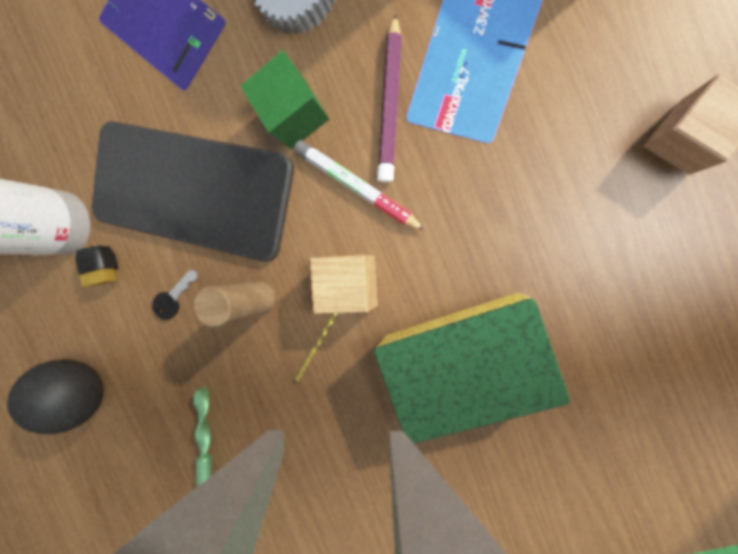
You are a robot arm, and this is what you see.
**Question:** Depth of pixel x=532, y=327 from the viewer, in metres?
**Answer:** ~0.18 m

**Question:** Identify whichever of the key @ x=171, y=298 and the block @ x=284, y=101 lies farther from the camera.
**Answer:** the key

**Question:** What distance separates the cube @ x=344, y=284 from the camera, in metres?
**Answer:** ~0.21 m

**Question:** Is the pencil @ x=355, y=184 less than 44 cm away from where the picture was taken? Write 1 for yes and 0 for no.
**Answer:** 1

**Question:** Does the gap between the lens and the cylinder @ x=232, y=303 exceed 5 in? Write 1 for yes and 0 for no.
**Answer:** 1

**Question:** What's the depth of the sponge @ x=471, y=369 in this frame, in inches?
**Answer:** ~7 in

